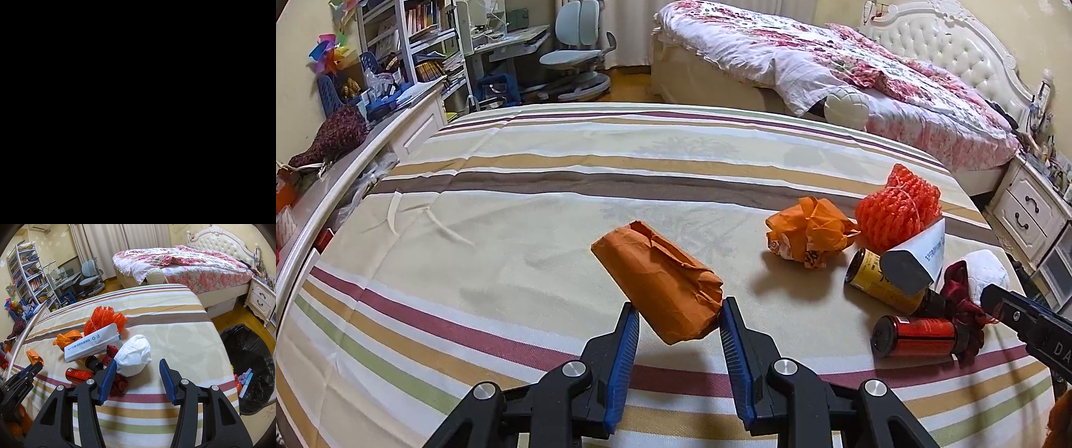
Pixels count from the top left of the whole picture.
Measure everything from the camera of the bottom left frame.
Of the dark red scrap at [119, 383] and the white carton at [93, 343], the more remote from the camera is the white carton.
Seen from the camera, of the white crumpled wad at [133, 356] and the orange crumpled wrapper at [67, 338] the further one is the orange crumpled wrapper.
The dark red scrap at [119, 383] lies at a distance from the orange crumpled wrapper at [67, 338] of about 13.3cm.
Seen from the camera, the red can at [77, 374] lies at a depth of 12.7cm.
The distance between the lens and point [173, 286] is 29.9cm.
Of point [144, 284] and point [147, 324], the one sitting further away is point [144, 284].
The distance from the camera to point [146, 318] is 21.2cm.
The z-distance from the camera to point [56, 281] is 145.7cm.
